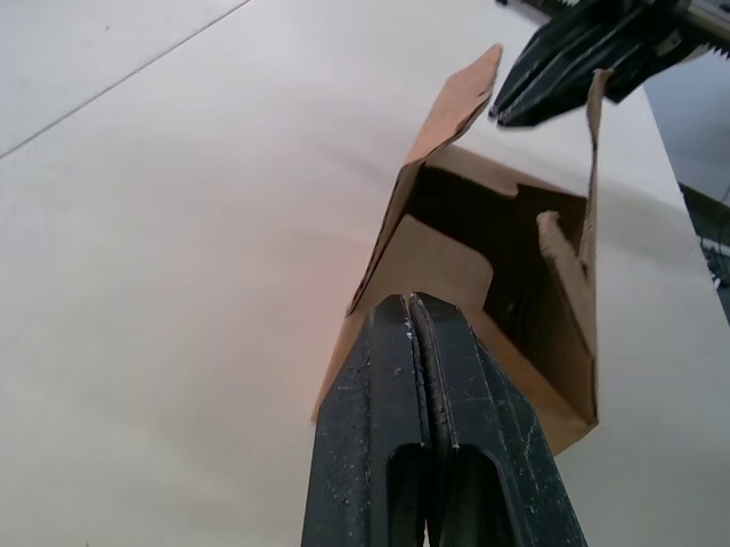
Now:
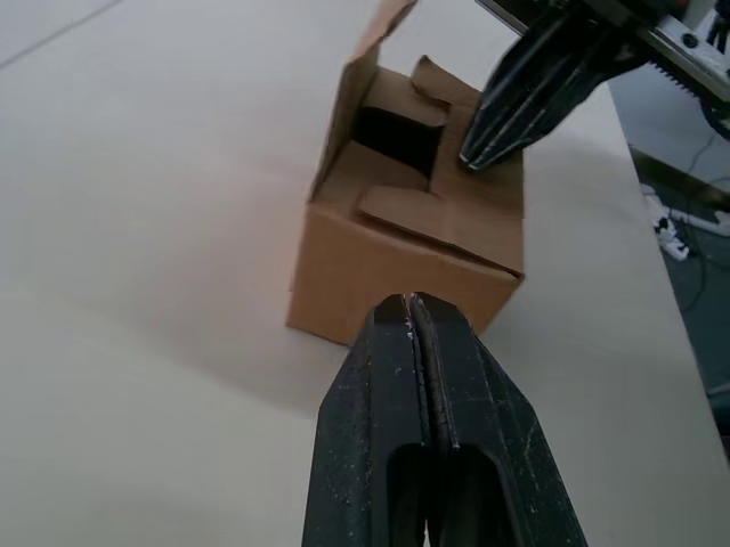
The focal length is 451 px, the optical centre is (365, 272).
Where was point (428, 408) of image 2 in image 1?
on the gripper
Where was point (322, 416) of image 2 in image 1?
on the gripper
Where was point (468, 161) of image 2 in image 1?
moved
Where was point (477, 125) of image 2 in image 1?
moved
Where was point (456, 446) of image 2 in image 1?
on the gripper
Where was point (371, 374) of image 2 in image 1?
on the gripper
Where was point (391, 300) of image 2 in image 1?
on the gripper
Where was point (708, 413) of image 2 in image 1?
out of view
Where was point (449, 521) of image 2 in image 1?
on the gripper
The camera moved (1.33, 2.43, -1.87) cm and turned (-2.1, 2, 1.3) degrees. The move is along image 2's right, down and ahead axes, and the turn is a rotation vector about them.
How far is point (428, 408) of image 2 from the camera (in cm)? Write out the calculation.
Match in image 1: it moves with the camera, so can't triangulate
Depth ~ 6.3 cm
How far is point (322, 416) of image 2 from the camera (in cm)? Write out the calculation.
Match in image 1: it moves with the camera, so can't triangulate
Depth ~ 6.5 cm
